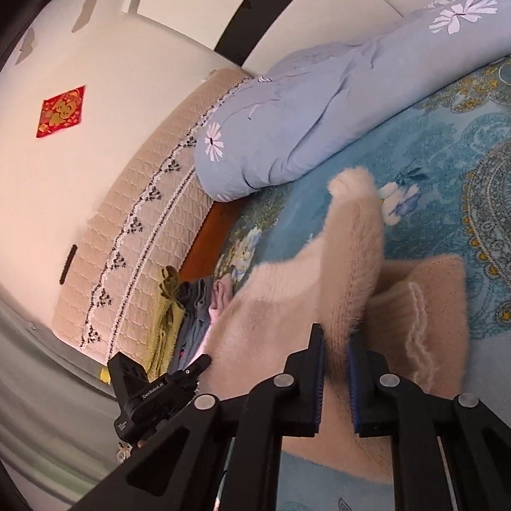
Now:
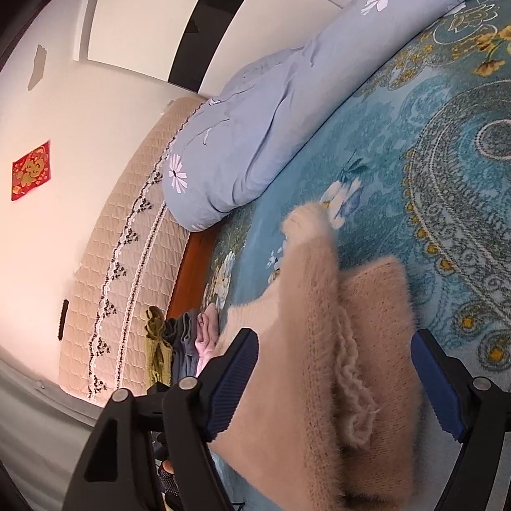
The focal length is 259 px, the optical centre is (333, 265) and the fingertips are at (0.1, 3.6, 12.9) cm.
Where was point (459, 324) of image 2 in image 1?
[499, 316]
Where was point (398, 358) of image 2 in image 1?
[456, 332]
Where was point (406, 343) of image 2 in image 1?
[461, 322]
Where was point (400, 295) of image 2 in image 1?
[461, 285]
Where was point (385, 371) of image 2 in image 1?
[445, 341]
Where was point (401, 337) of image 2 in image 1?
[459, 316]
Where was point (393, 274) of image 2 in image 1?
[458, 268]
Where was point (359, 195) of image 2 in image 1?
[416, 199]
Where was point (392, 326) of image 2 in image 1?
[453, 307]
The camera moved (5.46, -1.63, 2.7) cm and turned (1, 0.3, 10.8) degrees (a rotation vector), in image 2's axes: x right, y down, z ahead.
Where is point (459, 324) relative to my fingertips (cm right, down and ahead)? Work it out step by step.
In image 1: (499, 316)
Lens distortion: too large to triangulate
Depth by eye ≈ 13.1 cm
Right of the camera ≈ 7.1 cm
Down from the camera ≈ 3.4 cm
From the fingertips = (right, down, depth) − fingertips = (7.1, 3.4, 13.1) − (0.1, 3.6, 12.9) = (7.0, -0.2, 0.2) cm
Between the fingers? no
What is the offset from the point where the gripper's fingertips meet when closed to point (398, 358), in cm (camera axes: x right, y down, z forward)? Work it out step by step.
In image 1: (456, 332)
Lens distortion: too large to triangulate
Depth by eye ≈ 13.4 cm
Right of the camera ≈ 3.7 cm
Down from the camera ≈ 5.2 cm
From the fingertips = (right, down, depth) − fingertips = (3.7, 5.2, 13.4) − (0.1, 3.6, 12.9) = (3.6, 1.6, 0.5) cm
Between the fingers? maybe
